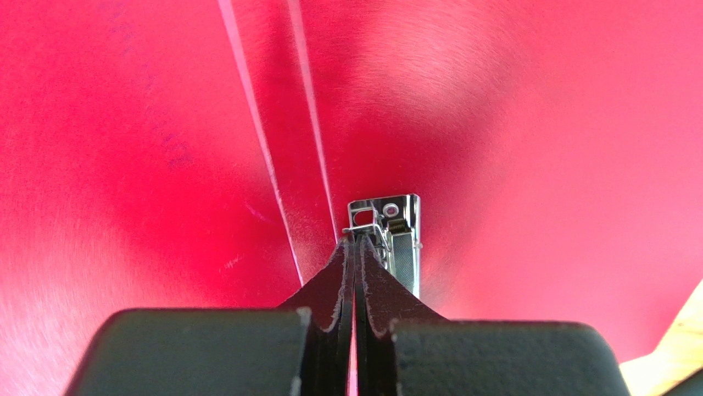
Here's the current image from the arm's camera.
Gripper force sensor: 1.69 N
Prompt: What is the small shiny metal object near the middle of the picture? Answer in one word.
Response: Clip

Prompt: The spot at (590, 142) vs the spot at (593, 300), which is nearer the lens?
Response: the spot at (590, 142)

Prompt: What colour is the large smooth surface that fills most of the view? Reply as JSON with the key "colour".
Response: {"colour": "red"}

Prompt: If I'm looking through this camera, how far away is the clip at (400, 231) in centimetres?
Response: about 14.6 cm

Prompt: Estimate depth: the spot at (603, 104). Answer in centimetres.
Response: about 14.3 cm

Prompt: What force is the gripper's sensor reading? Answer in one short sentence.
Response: The gripper force sensor reads 1.69 N.

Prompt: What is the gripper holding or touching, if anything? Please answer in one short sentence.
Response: The gripper's tips are at a small shiny silver metal clip-like piece.

